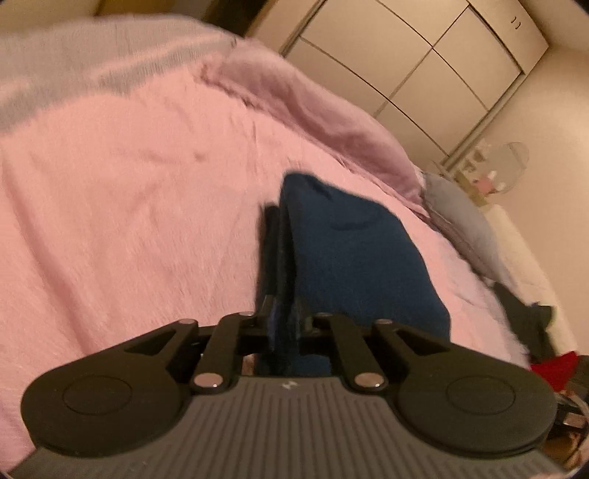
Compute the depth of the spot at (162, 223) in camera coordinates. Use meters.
0.221 meters
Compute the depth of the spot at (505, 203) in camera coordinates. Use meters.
1.525 meters
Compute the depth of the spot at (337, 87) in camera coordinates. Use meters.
1.927 meters
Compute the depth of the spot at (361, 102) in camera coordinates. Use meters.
1.990 meters
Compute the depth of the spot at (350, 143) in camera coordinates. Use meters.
0.673 meters
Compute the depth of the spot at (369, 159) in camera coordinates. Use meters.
0.706 meters
